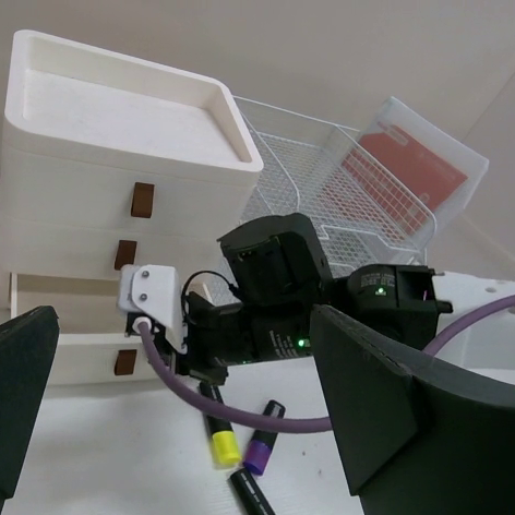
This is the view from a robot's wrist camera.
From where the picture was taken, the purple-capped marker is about 48.5 centimetres away.
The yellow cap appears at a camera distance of 47.5 centimetres.
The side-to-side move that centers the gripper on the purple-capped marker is 7.5 centimetres to the right.
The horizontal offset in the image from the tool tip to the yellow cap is 4.0 centimetres to the right.
